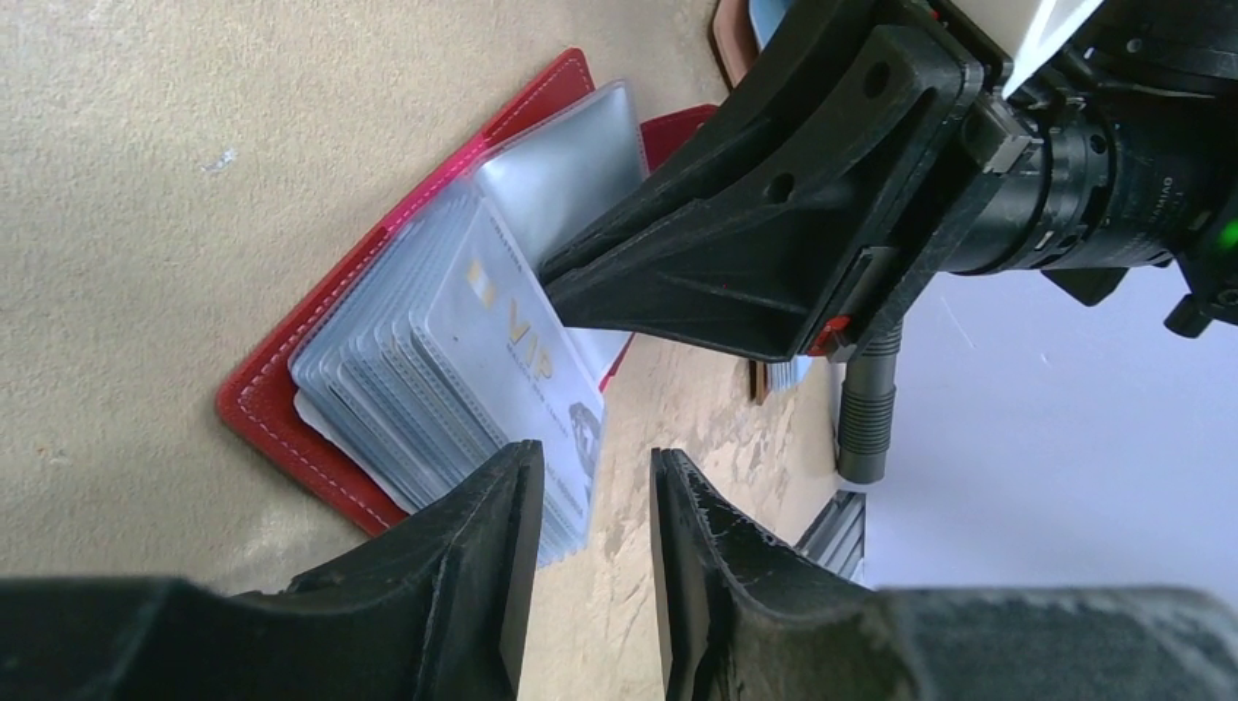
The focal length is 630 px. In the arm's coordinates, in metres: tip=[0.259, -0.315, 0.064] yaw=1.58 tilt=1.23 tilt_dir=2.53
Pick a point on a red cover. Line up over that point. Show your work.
Red cover: pixel (256, 409)
Where the gripper would land: (434, 442)
Offset right in the image ≈ -0.053 m
Offset up in the image ≈ 0.011 m
Image right, in the arm's axes = (cos(yaw), sin(yaw)) = (cos(1.58), sin(1.58)) = (-0.009, 1.000)
Image up, in the arm's axes = (-sin(yaw), cos(yaw)) = (-1.000, -0.009)
Move = offset right × image right + offset up × image up = -0.053 × (-0.009, 1.000) + 0.011 × (-1.000, -0.009) = (-0.011, -0.053) m
New position = tip + move = (0.259, -0.315) + (-0.011, -0.053) = (0.248, -0.368) m
Distance to move = √((-0.011)² + (-0.053)²) = 0.054 m
Lined up before moving (within 0.02 m)? 0.054 ≥ 0.02, so no
